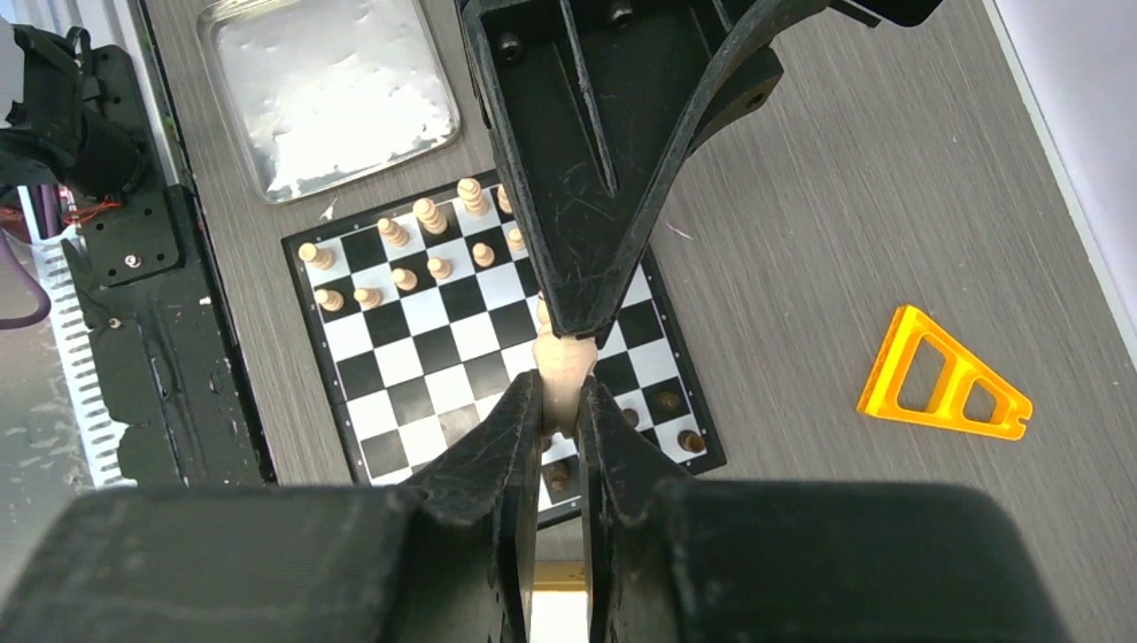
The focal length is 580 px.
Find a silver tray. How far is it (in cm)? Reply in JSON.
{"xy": [325, 70], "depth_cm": 49.2}
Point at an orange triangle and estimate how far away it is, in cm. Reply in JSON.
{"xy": [913, 328], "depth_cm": 47.2}
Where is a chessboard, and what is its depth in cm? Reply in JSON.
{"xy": [416, 302], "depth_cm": 46.0}
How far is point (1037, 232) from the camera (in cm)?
49.2
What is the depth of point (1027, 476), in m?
0.473
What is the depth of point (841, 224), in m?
0.490
